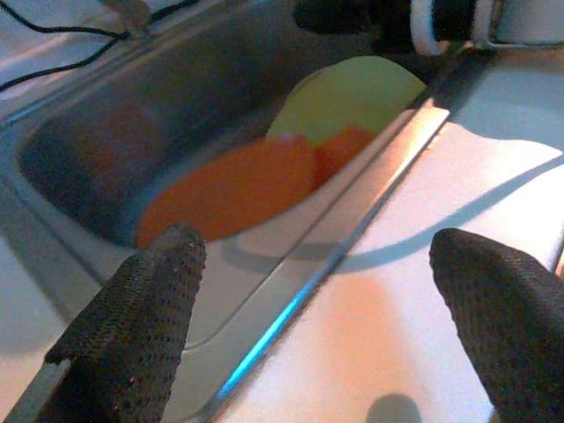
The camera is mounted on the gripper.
Where along the depth axis is point (x=25, y=300), counting from the camera (cm)? Round it.
=> 19 cm
How far apart, point to point, are point (x=355, y=224) and point (x=172, y=367) (cm)? Round it.
=> 11 cm
What distance is point (x=432, y=369) from the camera at (cm)? Round it.
=> 12 cm
From where the camera stands, is point (x=454, y=298) or point (x=382, y=396) closer?
=> point (x=454, y=298)
depth from camera for point (x=77, y=50)
I need it in cm. Round it.
=> 45 cm
